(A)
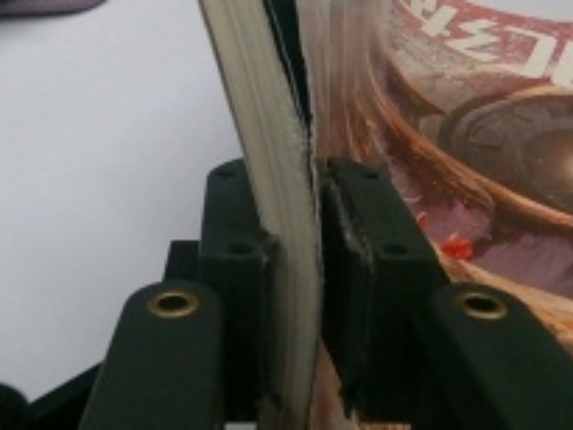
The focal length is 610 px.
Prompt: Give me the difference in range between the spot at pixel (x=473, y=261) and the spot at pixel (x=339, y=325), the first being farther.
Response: 8.6 cm behind.

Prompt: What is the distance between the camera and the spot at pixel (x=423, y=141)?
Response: It's roughly 20.3 cm from the lens.

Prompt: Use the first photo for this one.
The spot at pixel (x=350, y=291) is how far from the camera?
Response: The depth is 8.0 cm.

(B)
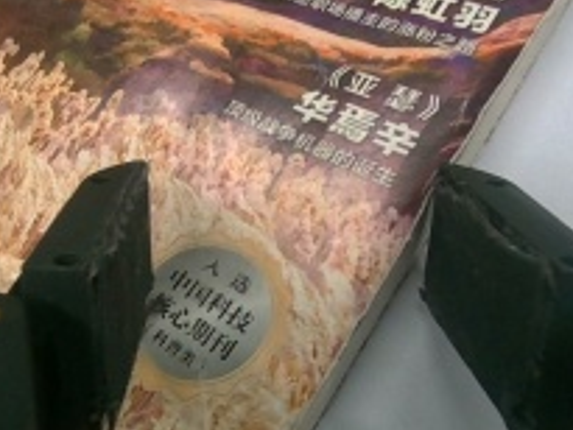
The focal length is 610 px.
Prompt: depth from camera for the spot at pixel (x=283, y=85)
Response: About 11.2 cm.

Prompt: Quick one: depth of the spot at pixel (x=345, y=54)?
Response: Its depth is about 11.0 cm.

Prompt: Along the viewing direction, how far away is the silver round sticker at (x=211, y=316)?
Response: The depth is 9.9 cm.

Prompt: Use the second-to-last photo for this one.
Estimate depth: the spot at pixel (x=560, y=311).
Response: Depth: 15.6 cm.

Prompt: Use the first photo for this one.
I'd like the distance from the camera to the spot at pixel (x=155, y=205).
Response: Close to 18.4 cm.

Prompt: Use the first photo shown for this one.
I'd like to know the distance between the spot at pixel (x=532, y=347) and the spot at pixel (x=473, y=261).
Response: Roughly 10.6 cm.

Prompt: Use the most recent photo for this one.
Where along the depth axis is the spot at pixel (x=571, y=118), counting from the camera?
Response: About 12.2 cm from the camera.

